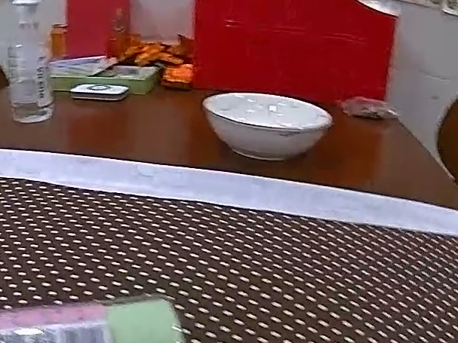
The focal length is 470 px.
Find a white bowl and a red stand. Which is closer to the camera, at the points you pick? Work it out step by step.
White bowl: at (266, 130), depth ≈ 54.4 cm
Red stand: at (292, 29), depth ≈ 83.5 cm
Compare the depths: 54.4 < 83.5
Closer: white bowl
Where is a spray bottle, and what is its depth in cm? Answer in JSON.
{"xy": [29, 69], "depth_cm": 66.8}
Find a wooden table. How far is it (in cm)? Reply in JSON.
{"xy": [152, 137], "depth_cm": 64.7}
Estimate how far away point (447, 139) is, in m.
0.883
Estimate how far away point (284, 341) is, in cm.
30.3
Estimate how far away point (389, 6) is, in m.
0.942
